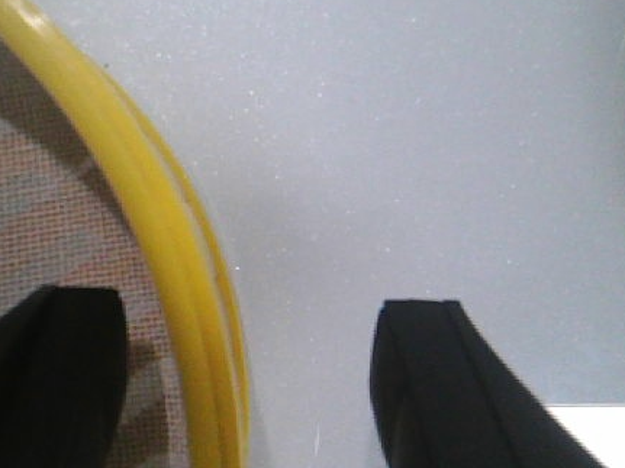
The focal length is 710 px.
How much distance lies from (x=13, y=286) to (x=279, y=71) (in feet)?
0.26

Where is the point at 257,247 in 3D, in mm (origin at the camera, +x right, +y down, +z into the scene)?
(-13, 3, 173)

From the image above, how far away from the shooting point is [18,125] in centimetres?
13.7

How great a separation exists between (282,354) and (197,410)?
0.06m

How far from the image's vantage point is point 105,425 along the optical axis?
100 millimetres

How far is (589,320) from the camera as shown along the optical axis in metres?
0.18

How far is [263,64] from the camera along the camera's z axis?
173mm

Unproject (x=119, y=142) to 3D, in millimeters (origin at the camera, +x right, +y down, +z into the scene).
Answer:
(-29, -14, 105)

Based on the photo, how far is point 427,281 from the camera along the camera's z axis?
17.6 centimetres

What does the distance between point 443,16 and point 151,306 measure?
101mm

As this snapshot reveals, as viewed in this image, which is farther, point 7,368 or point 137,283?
point 137,283

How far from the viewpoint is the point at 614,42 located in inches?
7.05

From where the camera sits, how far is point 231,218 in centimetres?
17.2

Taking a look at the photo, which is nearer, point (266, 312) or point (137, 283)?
point (137, 283)

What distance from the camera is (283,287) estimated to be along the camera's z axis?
0.17m

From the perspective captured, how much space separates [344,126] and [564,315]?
69mm

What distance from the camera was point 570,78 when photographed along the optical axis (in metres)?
0.18

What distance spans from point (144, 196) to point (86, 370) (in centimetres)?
2.7

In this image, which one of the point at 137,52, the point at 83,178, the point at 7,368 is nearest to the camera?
the point at 7,368

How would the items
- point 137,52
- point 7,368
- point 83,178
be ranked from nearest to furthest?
point 7,368
point 83,178
point 137,52

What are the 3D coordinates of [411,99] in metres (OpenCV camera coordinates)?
(0.024, -0.033, 0.175)

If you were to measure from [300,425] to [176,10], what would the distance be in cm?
10.5

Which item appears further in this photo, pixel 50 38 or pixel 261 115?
pixel 261 115
